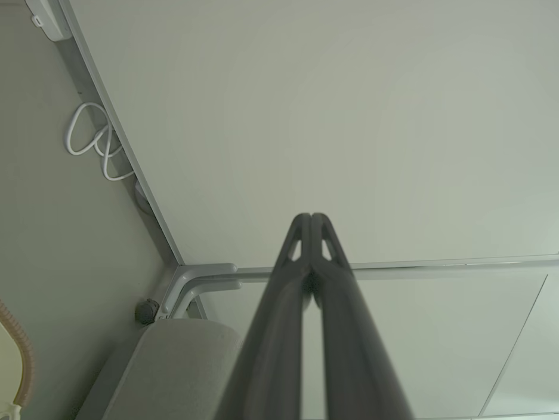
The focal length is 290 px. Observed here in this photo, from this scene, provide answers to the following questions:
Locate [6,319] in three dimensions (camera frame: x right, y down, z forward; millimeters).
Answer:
(-331, 134, 385)

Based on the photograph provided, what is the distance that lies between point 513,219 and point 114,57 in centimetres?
105.2

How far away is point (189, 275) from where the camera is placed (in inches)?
38.39

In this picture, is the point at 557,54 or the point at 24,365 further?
the point at 557,54

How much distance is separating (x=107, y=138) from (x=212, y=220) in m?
0.33

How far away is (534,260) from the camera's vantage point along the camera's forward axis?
2.556 ft

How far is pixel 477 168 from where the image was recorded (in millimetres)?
660

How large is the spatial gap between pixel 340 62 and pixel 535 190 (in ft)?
2.00

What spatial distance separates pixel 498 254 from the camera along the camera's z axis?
807 mm

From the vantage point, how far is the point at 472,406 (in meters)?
1.32

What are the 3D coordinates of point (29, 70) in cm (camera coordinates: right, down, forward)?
(-47.5, -26.5, 58.6)

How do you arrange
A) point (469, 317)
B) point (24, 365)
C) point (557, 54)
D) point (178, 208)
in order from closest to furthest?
point (24, 365)
point (557, 54)
point (178, 208)
point (469, 317)

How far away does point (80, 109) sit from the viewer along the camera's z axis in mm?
696

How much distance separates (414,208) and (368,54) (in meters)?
0.41

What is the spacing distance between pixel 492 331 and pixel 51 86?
147.2cm

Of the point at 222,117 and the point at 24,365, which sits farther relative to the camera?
the point at 222,117

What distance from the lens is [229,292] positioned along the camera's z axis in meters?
1.04

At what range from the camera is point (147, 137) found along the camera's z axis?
0.73m

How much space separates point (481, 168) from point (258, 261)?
0.68m

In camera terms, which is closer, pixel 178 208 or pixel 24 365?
pixel 24 365

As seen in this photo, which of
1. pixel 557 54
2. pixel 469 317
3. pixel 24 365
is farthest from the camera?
pixel 469 317

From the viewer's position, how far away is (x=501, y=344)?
1012 millimetres

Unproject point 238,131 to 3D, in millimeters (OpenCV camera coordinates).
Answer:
(-91, -182, 686)
